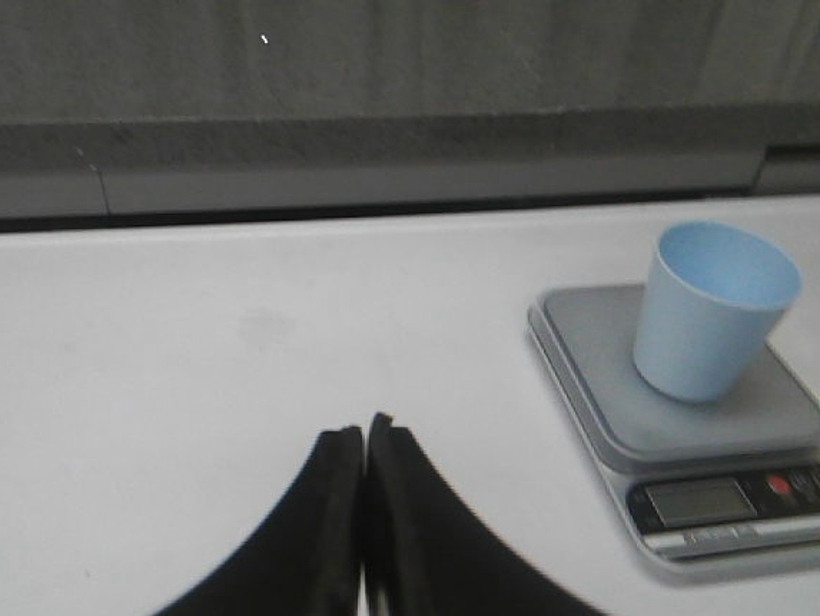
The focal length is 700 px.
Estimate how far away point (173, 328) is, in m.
0.503
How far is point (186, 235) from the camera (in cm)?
59.0
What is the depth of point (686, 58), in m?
0.674
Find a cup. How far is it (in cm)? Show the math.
Position in the image: (723, 285)
Edge pixels: (648, 381), (750, 234)
Apparent size = sqrt((750 - 648)^2 + (381 - 234)^2) = 179 px
True size: about 10.2 cm
Depth = focal length * true size / apparent size = 700 * 10.2 / 179 = 39.9 cm
